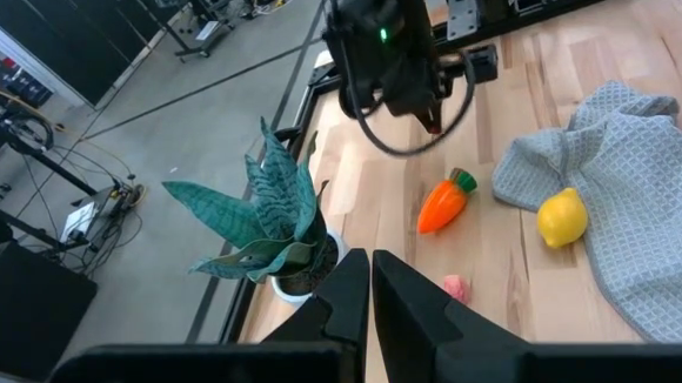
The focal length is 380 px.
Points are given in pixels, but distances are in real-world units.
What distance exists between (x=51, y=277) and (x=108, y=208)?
709 millimetres

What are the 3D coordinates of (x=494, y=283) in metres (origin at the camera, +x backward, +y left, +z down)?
(-0.398, -0.160, 0.096)

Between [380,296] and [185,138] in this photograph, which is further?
[185,138]

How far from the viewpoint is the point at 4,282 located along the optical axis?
193.7 cm

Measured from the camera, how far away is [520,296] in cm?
37.8

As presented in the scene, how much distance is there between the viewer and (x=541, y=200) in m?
0.422

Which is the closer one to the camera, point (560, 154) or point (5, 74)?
point (560, 154)

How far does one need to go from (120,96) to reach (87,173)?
1582 millimetres

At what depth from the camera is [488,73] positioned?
42.6 centimetres

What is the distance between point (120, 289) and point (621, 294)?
8.113ft

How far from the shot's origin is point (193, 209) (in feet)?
1.275

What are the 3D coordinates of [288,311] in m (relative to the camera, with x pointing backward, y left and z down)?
(-0.500, 0.069, 0.160)

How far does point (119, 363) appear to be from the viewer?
0.034 metres

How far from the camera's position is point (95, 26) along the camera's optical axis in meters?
4.334

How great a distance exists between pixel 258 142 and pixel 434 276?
7.065ft

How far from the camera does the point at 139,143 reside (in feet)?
11.250

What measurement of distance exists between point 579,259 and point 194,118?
324.3cm

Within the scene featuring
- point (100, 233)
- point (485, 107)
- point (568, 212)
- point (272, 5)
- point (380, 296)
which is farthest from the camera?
point (272, 5)

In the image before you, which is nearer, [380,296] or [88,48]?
[380,296]

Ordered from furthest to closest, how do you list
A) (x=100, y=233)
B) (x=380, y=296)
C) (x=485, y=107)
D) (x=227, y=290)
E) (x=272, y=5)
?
(x=272, y=5) → (x=100, y=233) → (x=227, y=290) → (x=485, y=107) → (x=380, y=296)

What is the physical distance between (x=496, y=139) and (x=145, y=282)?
7.108ft

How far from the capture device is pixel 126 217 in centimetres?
273.3

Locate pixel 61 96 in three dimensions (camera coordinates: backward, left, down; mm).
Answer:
(-4705, 3511, -1190)
